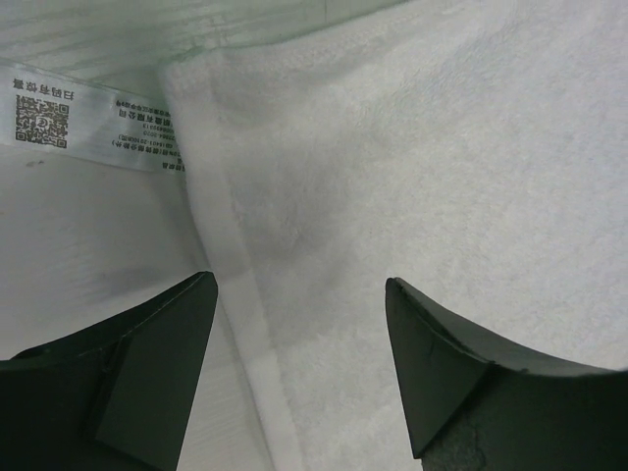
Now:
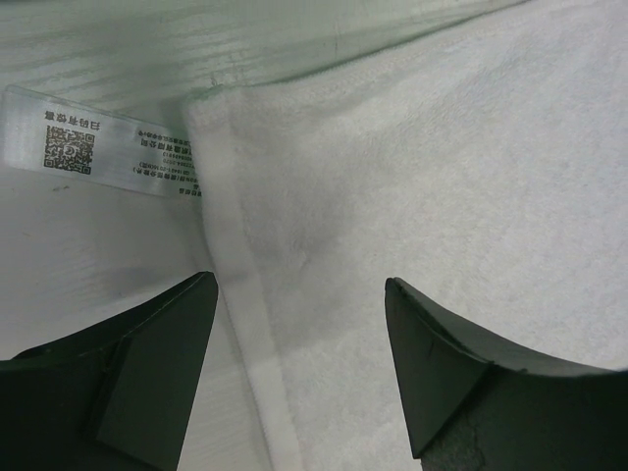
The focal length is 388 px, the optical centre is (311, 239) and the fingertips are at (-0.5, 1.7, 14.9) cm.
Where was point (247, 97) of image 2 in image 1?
[229, 60]
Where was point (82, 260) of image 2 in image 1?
[64, 239]
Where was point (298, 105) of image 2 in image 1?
[285, 69]
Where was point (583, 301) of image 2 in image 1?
[586, 280]
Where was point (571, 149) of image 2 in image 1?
[576, 120]
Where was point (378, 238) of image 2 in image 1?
[373, 215]
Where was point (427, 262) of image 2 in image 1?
[425, 240]
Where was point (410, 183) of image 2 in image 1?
[407, 157]
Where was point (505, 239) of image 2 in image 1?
[507, 216]
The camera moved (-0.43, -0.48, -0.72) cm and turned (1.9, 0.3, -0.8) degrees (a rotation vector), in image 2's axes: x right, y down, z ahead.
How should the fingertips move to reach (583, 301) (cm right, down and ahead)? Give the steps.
Match in image 1: (586, 280)
Lens distortion: small
Without the rotation = (586, 280) rotated by (-1.9, -0.3, 0.8) degrees = (583, 297)
Parallax in y = 297 − 301 = -4 px, too small to triangulate
Depth by eye ≈ 28.8 cm
Right of the camera ≈ 20.5 cm
Down from the camera ≈ 4.7 cm
From the fingertips = (right, down, depth) − fingertips = (20.5, 4.7, 28.8) − (-0.5, 1.7, 14.9) = (21.0, 3.0, 13.9) cm
Between the fingers? no
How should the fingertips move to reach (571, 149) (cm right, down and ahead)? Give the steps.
Match in image 1: (576, 120)
Lens distortion: small
Without the rotation = (576, 120) rotated by (-1.9, -0.3, 0.8) degrees = (572, 138)
Parallax in y = 138 − 149 = -11 px
Pixels from centre = 138 − 239 = -101 px
Depth = (focal length × move down − pixels from centre × move ahead) ÷ parallax = (388 × (-0.48) − (-101) × (-0.72)) ÷ (-11) = (-186.24 − 72.72) ÷ (-11) = -258.96 ÷ (-11) = 23.5 cm
Right of the camera ≈ 16.0 cm
Down from the camera ≈ -5.6 cm
From the fingertips = (right, down, depth) − fingertips = (16.0, -5.6, 23.5) − (-0.5, 1.7, 14.9) = (16.5, -7.3, 8.6) cm
Between the fingers? no
